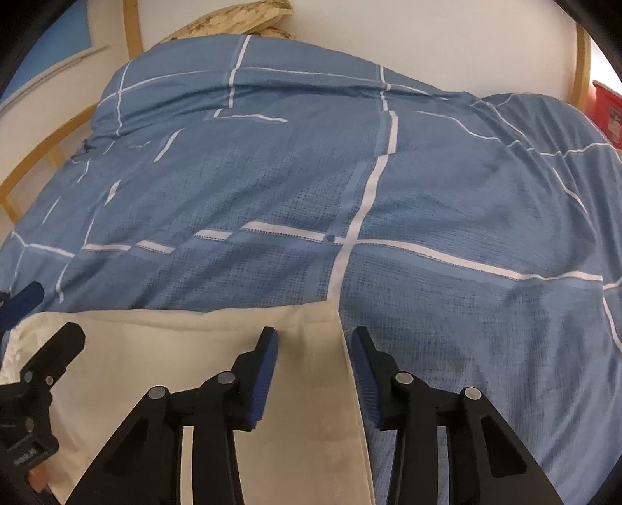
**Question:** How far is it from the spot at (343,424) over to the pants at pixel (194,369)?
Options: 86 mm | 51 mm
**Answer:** 86 mm

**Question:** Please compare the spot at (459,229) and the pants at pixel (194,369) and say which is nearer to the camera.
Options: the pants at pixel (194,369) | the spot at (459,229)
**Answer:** the pants at pixel (194,369)

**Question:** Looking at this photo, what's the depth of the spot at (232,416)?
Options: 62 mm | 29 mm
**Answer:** 62 mm

